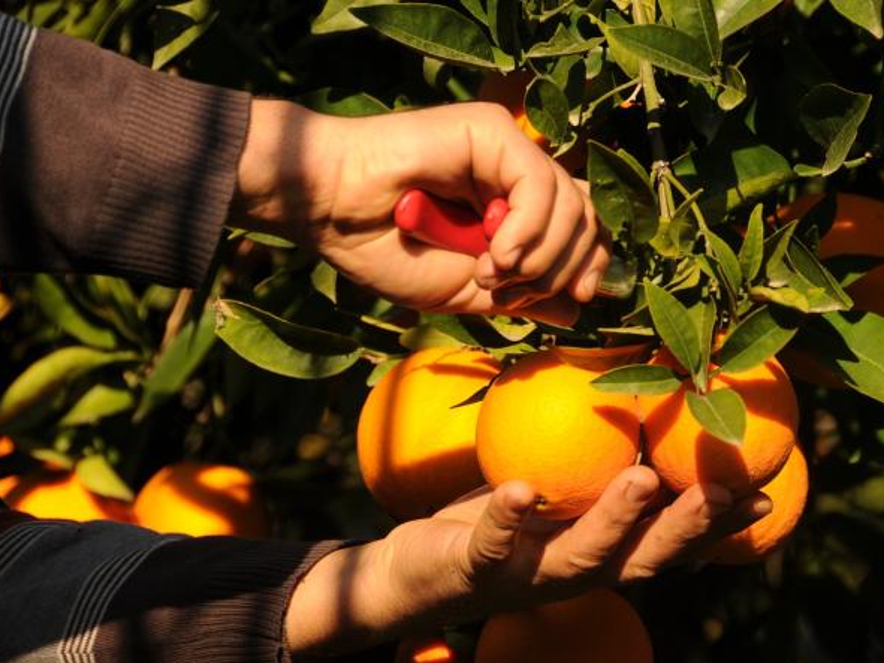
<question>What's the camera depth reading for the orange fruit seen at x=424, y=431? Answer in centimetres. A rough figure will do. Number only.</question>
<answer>98</answer>
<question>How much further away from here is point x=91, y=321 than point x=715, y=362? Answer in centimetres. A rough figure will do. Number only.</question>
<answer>39</answer>
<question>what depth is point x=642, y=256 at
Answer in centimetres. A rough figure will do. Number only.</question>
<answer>89</answer>
